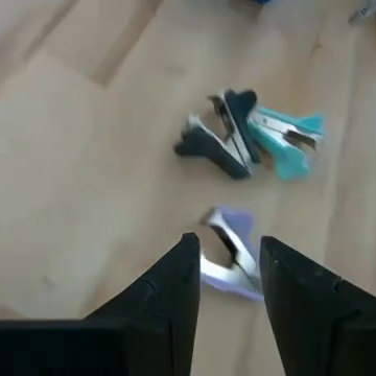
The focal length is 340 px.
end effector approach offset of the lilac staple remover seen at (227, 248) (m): 0.085
